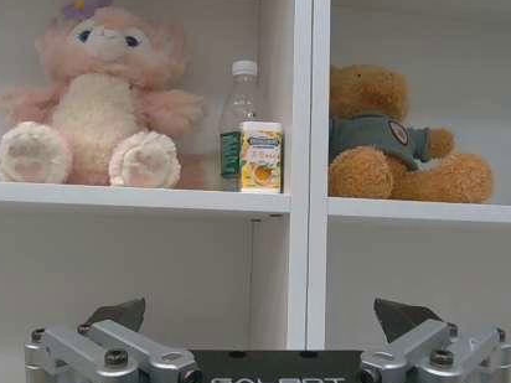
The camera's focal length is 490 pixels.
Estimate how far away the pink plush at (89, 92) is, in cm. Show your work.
Actual size ~ 21.9 cm
Endpoints: (12, 89), (199, 97)
Size in pixels = sqrt((199 - 12)**2 + (97 - 89)**2) = 187 px
Distance = focal length * actual size / size in pixels = 490 * 21.9 / 187 = 57.4 cm
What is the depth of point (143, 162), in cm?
48.7
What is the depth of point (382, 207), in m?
0.49
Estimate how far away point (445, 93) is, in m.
0.78
